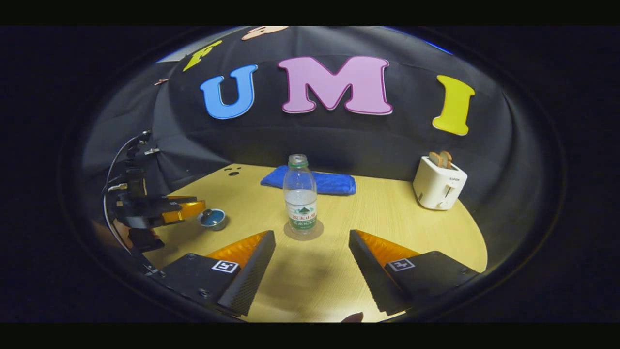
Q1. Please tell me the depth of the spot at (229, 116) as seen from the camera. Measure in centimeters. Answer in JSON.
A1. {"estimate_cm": 49.7}

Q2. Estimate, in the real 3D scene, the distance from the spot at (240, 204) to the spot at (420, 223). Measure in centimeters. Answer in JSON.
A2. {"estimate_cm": 56.8}

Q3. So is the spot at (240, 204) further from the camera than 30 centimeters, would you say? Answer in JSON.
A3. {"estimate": true}

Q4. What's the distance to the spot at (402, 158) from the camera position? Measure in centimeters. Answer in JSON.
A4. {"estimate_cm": 48.5}

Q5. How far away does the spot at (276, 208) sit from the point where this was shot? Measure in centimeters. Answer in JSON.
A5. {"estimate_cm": 42.1}

